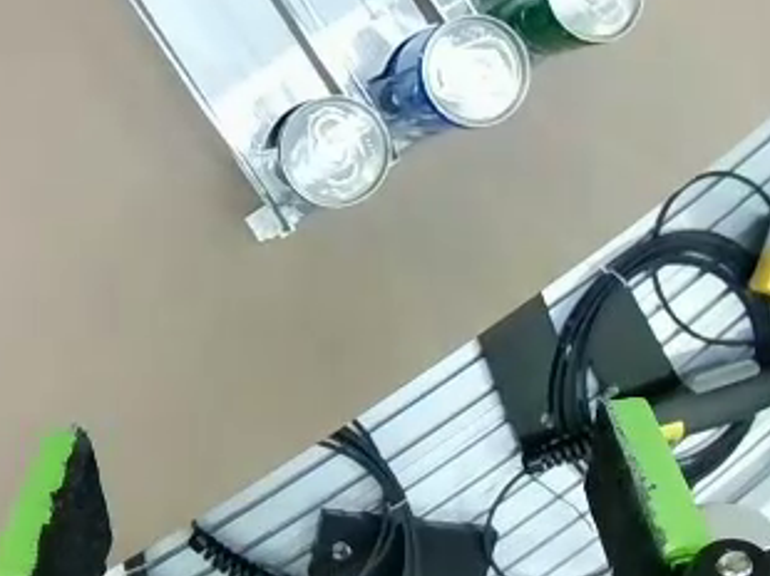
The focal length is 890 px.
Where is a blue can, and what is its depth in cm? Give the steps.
Location: (463, 73)
Endpoints: (432, 29), (467, 127)
Span in the image = √((467 − 432)² + (127 − 29)²) = 104 px
Actual span ≈ 4.8 cm
Distance = focal length × actual span / span in the image = 890 × 4.8 / 104 = 41.1 cm
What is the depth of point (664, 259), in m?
0.72
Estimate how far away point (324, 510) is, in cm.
71.4
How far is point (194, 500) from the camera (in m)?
0.55
